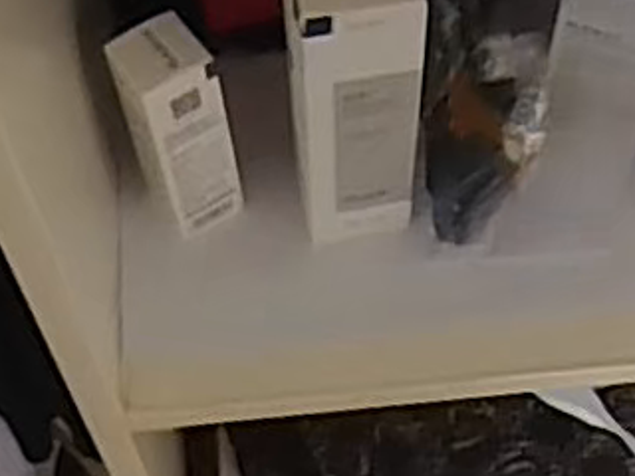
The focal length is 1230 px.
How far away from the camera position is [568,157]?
61.2 cm

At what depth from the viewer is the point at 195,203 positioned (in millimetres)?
627

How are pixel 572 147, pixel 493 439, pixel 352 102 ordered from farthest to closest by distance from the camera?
pixel 493 439 > pixel 572 147 > pixel 352 102

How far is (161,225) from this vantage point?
0.66 meters

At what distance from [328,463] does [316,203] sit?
25.9 cm

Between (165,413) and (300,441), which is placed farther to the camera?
(300,441)

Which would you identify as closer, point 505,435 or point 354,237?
point 354,237

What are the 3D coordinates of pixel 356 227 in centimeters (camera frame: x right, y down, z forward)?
(2.0, -0.6, 63.5)

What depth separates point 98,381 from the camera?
592 millimetres

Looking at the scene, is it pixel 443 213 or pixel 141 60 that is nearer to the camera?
pixel 141 60

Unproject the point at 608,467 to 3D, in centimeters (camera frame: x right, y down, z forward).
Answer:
(18.9, 14.9, 80.5)

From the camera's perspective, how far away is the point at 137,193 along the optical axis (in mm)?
684

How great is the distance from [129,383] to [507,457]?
0.30 metres

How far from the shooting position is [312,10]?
0.49 m

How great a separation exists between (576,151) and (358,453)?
0.972 feet

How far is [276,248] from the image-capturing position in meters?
0.65

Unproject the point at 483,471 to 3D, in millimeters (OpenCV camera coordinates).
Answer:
(108, 152, 810)

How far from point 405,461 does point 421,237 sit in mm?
235

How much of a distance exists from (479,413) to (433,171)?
250mm

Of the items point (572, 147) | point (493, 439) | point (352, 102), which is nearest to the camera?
point (352, 102)

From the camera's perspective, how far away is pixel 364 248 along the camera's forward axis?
641 millimetres

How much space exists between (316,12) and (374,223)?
16.7 cm

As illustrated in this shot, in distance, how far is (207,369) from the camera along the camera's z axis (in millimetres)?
629
